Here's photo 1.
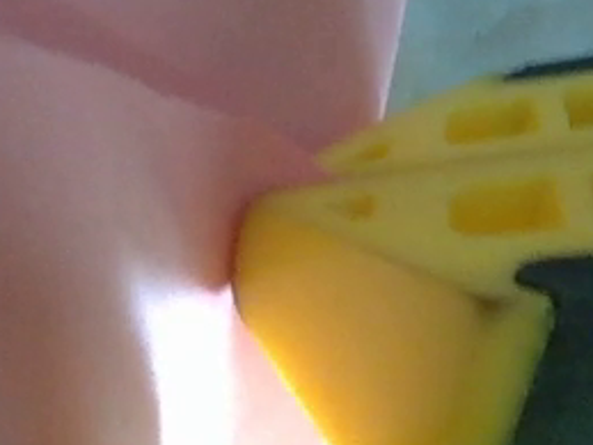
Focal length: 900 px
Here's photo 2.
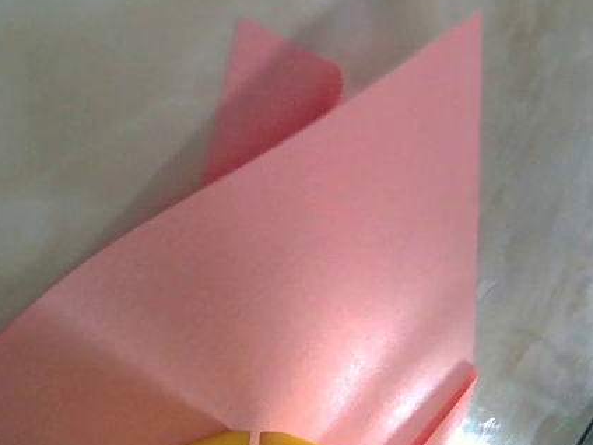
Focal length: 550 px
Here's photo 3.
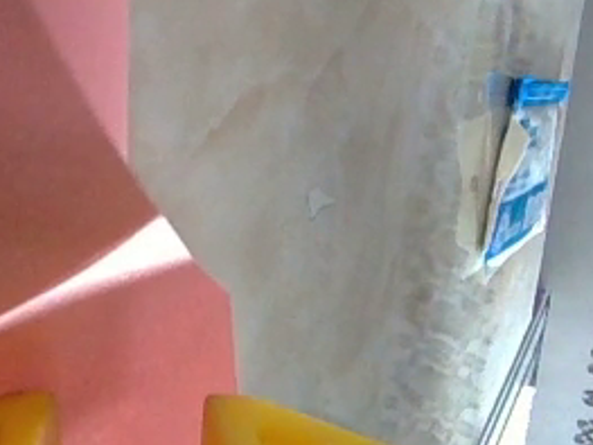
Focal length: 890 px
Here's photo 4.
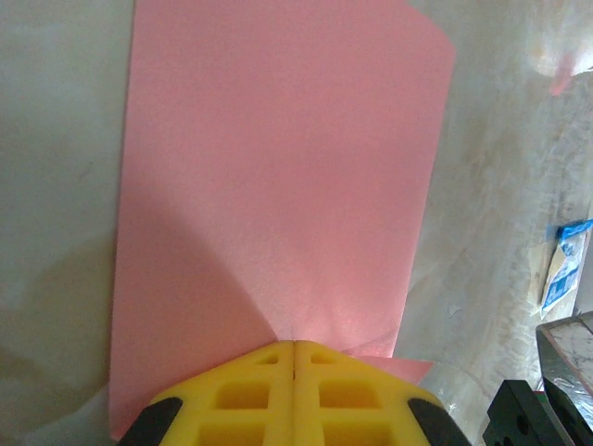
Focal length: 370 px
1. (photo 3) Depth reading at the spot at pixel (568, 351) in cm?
72 centimetres
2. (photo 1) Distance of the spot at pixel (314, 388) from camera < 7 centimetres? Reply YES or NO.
NO
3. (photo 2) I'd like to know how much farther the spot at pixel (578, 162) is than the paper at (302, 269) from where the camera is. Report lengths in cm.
11 centimetres
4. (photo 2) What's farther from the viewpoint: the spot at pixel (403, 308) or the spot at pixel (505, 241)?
the spot at pixel (505, 241)
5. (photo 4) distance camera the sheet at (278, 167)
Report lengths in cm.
8 centimetres
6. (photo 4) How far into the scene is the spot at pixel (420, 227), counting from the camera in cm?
13 centimetres
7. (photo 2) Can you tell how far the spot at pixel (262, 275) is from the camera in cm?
8 centimetres
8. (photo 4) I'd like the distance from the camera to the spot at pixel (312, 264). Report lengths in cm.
9 centimetres
